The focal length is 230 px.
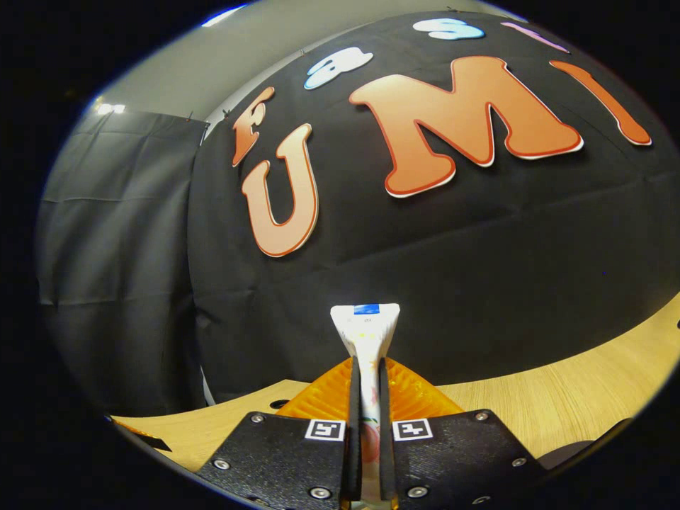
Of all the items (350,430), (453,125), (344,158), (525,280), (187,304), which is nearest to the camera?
(350,430)

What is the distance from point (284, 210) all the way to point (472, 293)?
1.402 feet

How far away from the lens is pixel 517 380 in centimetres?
22.5

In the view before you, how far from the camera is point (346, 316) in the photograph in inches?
6.05

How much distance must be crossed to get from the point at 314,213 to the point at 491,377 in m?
0.476

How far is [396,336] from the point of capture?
14.06 inches

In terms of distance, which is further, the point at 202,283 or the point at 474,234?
the point at 202,283

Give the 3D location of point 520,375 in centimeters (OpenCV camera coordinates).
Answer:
(29.4, 22.8, 23.4)

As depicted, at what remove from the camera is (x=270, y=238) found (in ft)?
1.744

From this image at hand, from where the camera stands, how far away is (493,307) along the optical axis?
266 millimetres

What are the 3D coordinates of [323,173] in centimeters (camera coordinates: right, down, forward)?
(-3.7, -18.4, 43.0)

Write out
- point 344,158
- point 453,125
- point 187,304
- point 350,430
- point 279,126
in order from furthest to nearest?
point 187,304 → point 279,126 → point 344,158 → point 453,125 → point 350,430

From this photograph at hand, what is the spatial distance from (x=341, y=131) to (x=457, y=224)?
311 mm

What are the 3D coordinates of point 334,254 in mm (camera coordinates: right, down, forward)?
(-10, -1, 423)

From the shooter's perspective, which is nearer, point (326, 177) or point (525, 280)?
point (525, 280)

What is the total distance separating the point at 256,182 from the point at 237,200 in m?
0.109

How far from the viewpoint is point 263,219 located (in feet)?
1.809

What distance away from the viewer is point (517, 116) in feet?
0.675

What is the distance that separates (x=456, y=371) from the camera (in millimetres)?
294

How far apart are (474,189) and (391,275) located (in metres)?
0.202

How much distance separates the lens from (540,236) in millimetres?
222

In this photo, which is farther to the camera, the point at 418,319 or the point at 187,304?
the point at 187,304

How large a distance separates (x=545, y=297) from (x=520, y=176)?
0.666 ft
